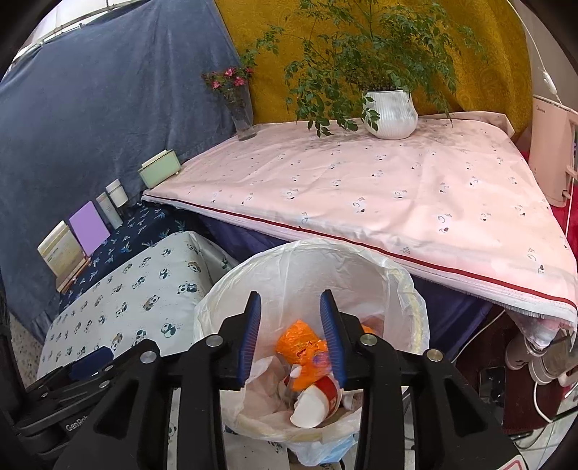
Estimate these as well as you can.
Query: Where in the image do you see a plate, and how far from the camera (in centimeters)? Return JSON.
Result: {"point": null, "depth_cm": null}
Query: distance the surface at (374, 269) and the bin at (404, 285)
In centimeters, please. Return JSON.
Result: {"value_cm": 5.0}
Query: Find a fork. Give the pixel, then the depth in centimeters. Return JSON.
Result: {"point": null, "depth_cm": null}
